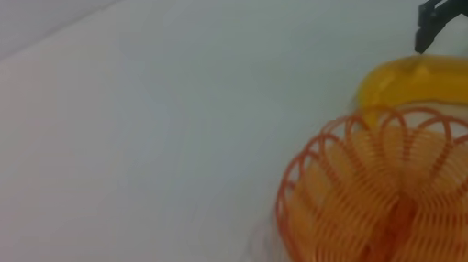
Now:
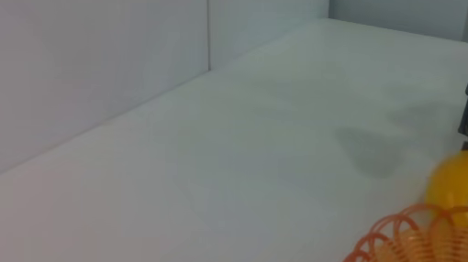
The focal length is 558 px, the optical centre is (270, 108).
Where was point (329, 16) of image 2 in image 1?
out of view
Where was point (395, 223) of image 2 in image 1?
[346, 124]
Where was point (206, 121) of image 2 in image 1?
[164, 26]
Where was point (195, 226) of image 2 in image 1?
[150, 131]
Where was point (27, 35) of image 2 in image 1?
out of view
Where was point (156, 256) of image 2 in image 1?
[109, 160]
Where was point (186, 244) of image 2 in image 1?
[140, 148]
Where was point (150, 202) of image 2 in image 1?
[103, 108]
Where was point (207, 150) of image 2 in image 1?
[164, 56]
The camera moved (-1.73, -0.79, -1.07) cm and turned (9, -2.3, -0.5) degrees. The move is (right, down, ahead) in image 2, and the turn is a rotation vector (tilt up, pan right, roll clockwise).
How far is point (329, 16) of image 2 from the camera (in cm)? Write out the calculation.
Same point in image 1: out of view, so can't triangulate
Depth by eye ≈ 101.2 cm
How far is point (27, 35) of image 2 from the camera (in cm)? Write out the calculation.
Same point in image 1: out of view, so can't triangulate
Depth by eye ≈ 47.6 cm
